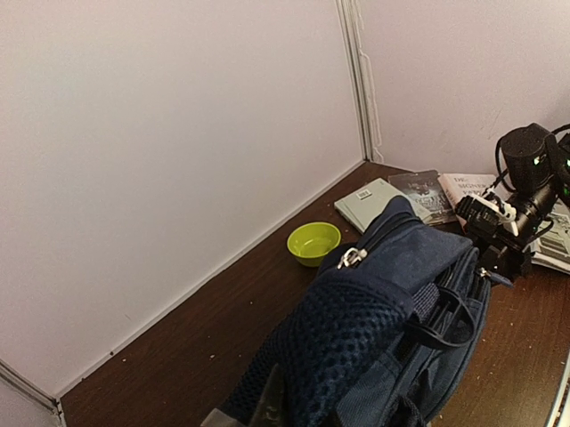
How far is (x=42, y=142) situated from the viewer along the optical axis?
14.69 inches

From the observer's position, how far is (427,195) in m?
0.703

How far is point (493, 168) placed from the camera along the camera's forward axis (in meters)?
0.702

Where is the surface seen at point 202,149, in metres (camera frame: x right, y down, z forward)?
(-0.189, -0.154, 0.599)

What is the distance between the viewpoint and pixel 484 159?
0.712 metres

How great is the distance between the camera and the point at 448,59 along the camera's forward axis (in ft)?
2.059

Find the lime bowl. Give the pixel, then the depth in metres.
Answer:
(313, 241), 0.666 metres

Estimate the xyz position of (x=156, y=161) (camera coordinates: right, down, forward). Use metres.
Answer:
(-0.266, -0.120, 0.537)

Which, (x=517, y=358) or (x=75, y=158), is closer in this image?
(x=517, y=358)

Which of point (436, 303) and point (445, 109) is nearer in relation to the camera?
point (436, 303)

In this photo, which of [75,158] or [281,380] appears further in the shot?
[75,158]

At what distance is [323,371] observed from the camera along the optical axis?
0.073 meters

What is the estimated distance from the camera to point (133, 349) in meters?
0.543

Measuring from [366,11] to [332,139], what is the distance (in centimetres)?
40.9

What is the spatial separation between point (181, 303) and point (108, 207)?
0.885ft

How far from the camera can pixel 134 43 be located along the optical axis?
1.406 ft

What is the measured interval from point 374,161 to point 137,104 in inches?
30.84
